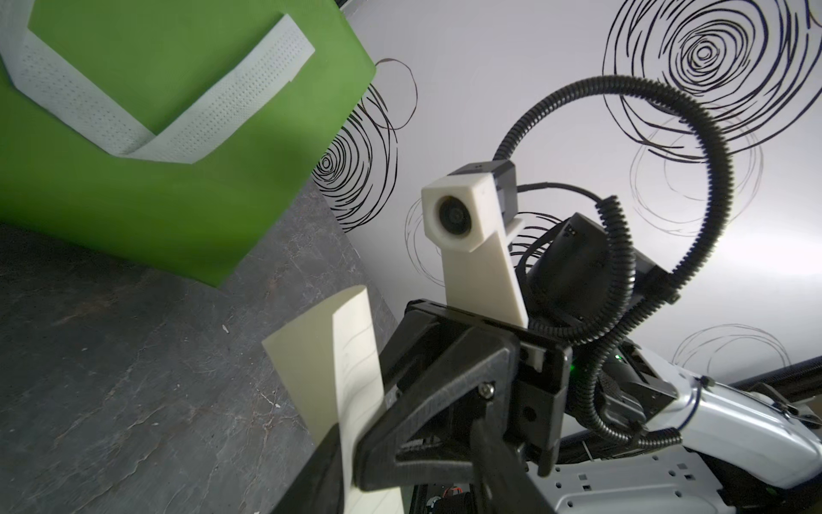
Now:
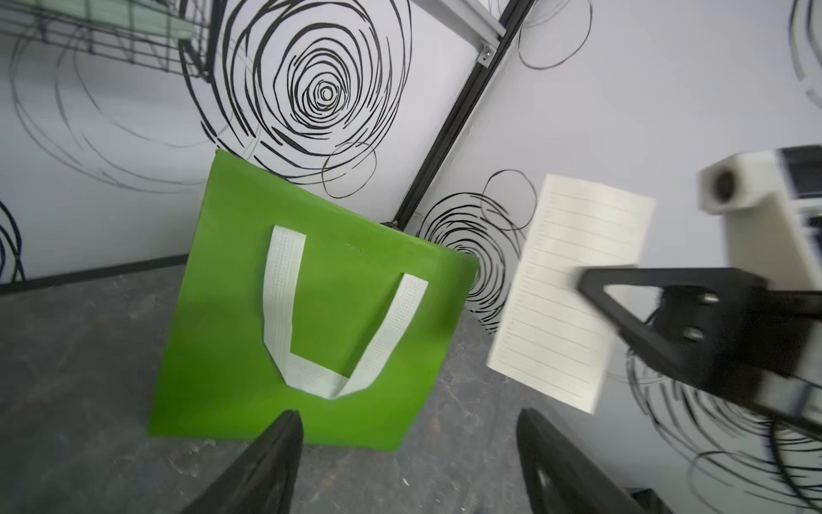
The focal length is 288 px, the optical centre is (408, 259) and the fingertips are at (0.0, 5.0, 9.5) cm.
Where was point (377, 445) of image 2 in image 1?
[189, 273]
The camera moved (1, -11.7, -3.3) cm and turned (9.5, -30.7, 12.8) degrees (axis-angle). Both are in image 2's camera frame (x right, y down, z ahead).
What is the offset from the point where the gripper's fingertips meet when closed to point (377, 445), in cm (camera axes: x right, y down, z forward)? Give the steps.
Match in image 1: (189, 273)
Lens distortion: small, but non-square pixels can throw off triangulation
Estimated depth ≈ 31.2 cm
Right of the camera ≈ -3.3 cm
Down from the camera ≈ 18.9 cm
From the fingertips = (right, down, depth) − fingertips = (-3.3, 18.9, 31.2) − (0.0, 5.0, 9.5) = (-3.3, 13.9, 21.7) cm
If I closed now, would that point be between the fingertips? no
